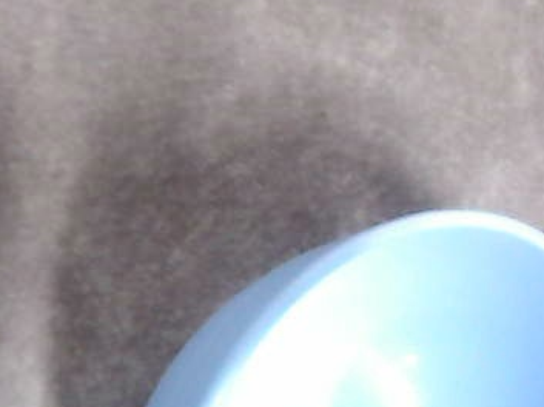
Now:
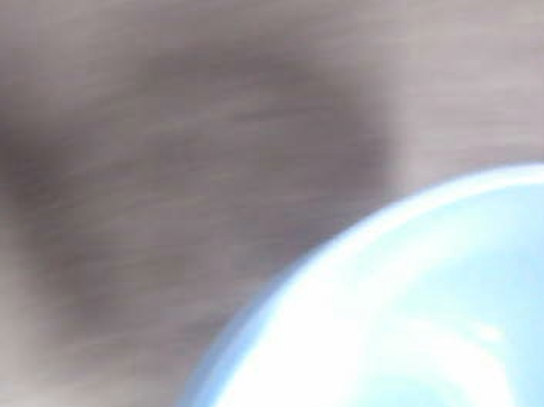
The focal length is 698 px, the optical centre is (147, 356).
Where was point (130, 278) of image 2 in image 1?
[278, 233]
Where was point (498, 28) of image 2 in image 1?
out of view
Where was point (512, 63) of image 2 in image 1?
out of view
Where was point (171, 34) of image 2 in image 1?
out of view
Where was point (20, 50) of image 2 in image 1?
out of view
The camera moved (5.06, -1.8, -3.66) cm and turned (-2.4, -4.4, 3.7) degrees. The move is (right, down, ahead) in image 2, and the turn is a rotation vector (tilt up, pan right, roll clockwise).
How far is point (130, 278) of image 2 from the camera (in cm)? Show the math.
Same point in image 1: (278, 233)
Lens distortion: small
Corrected for the turn = (278, 233) rotated by (2.4, 4.4, -3.7) degrees = (326, 190)
Disparity in x = 326 - 130 = 196 px
Pixels from centre = 326 - 147 = 179 px
Depth = (focal length × move right - pixels from centre × move ahead) / disparity = (698 × 5.06 - 179 × (-3.66)) / 196 = (3531.88 - (-655.14)) / 196 = 4187.02 / 196 = 21.4 cm
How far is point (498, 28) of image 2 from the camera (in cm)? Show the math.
Same point in image 1: out of view, so can't triangulate
Depth ≈ 25.3 cm
